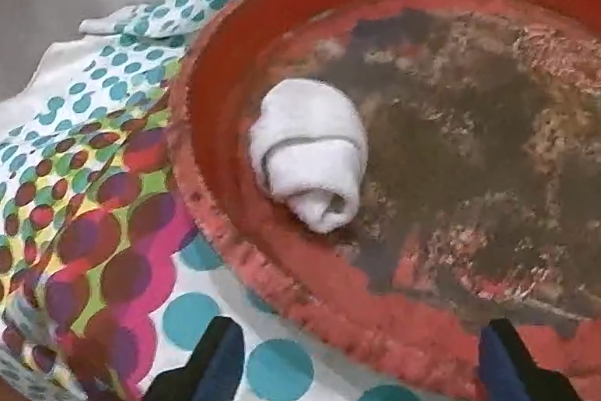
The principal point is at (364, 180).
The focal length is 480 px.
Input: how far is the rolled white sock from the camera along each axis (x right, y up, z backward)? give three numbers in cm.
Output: (-1.9, 1.8, -18.5)
